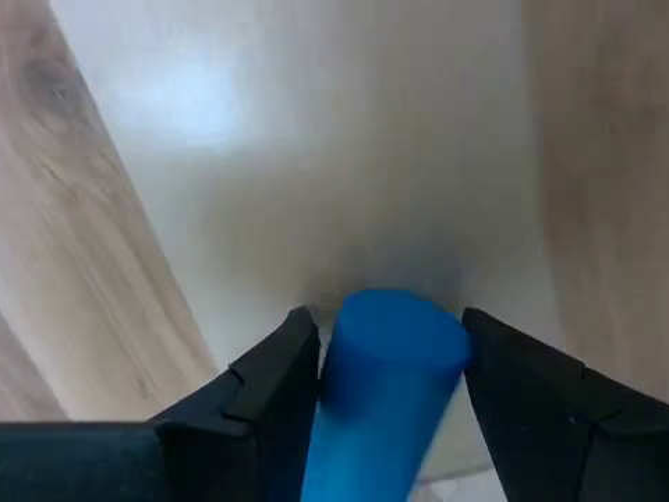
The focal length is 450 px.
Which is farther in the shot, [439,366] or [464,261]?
[464,261]

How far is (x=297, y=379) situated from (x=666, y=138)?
0.315ft

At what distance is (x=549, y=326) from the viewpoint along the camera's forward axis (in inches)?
4.59

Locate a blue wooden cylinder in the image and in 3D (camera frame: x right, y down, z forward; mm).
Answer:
(383, 377), at (9, 24, 85)

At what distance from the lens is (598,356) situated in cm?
12.1

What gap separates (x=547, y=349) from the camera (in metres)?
0.08

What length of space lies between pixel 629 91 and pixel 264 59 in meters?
0.08

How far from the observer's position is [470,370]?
99 millimetres

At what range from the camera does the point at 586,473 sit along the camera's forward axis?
0.06 meters

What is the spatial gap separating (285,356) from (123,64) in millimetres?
63

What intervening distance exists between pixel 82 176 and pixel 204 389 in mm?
57

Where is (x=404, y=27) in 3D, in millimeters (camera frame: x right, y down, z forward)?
(14, -43, 87)

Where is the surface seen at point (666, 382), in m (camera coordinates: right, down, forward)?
(0.096, 0.038, 0.126)

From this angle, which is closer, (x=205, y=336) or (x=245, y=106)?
(x=245, y=106)

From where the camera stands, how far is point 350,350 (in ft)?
0.29

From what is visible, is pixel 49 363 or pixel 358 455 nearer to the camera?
pixel 358 455

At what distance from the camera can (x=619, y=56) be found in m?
0.09

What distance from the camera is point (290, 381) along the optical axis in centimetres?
7.4

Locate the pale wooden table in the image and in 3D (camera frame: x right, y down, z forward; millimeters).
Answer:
(148, 166), at (-39, -18, 96)
